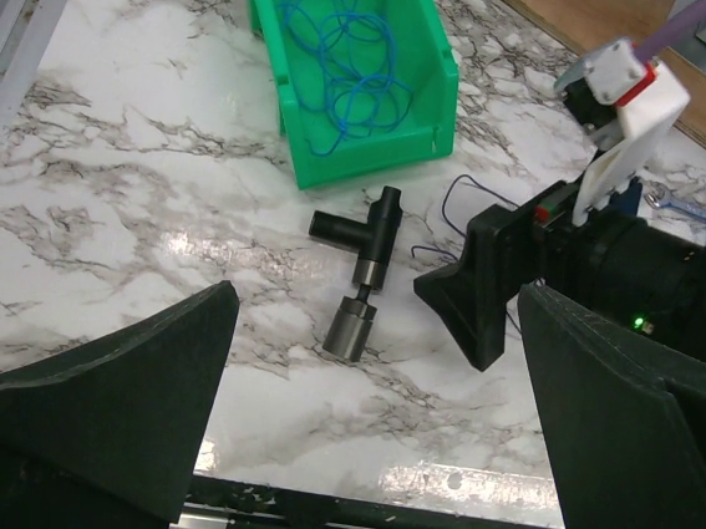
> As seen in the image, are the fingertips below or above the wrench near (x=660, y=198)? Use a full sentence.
The fingertips appear below the wrench near (x=660, y=198) in the image.
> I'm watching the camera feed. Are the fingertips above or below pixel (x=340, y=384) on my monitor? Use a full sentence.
In the image, the fingertips are above pixel (x=340, y=384).
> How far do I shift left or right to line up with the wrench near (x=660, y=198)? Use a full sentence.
Taken left-right from the claw, the wrench near (x=660, y=198) is located 24.7cm right.
